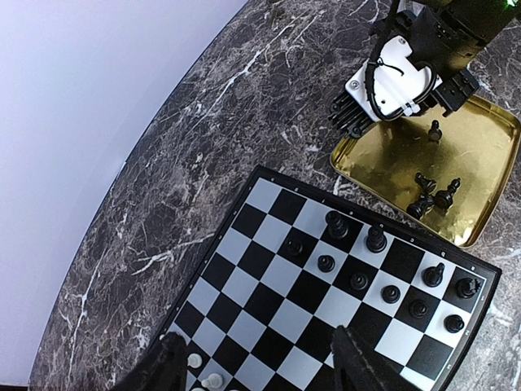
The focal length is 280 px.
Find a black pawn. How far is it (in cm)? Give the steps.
Location: (337, 223)
Opposite edges: (334, 211), (340, 239)
Span in the image = √((340 - 334)² + (239 - 211)²) = 29 px
Physical span ≈ 2.6 cm
Depth = focal length · physical span / span in the image = 280 · 2.6 / 29 = 25.1 cm
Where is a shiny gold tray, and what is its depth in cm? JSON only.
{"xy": [476, 150], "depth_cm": 22.7}
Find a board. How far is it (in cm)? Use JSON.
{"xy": [259, 311], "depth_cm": 25.2}
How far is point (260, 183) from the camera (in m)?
0.31
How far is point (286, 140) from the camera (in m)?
0.34
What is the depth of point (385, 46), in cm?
17.9
